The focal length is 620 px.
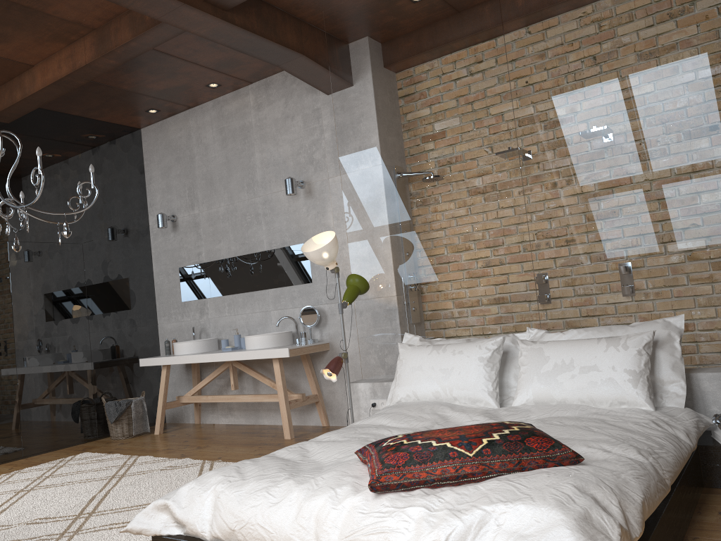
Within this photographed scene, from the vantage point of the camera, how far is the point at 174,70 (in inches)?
224

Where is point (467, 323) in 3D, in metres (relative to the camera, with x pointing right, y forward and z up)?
(0.72, 4.22, -0.36)

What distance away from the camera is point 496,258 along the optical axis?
4.09 metres

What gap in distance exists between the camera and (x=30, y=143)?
6.11 m

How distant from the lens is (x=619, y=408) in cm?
304

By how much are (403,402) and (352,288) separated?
1.03 m

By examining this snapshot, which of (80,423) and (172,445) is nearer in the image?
(172,445)

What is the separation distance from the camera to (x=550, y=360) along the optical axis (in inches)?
131

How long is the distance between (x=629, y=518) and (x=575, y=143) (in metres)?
2.51

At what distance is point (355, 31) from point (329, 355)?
9.05 feet

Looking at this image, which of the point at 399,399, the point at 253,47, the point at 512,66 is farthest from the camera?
the point at 253,47

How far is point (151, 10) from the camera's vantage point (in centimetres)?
402

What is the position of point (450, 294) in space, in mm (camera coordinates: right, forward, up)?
(616, 4285, -167)

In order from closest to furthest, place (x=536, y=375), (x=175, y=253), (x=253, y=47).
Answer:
1. (x=536, y=375)
2. (x=253, y=47)
3. (x=175, y=253)

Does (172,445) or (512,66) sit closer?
(512,66)

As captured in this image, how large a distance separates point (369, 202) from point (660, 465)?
2.85 meters

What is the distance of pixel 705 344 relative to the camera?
11.2 feet

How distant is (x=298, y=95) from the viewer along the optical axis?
19.2 feet

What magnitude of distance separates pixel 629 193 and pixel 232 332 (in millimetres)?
4124

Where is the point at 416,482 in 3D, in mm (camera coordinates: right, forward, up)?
(185, 2065, -700)

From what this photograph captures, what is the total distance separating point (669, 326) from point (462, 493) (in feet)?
6.28

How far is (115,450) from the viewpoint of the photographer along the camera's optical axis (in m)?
5.61

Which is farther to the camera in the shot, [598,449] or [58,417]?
[58,417]
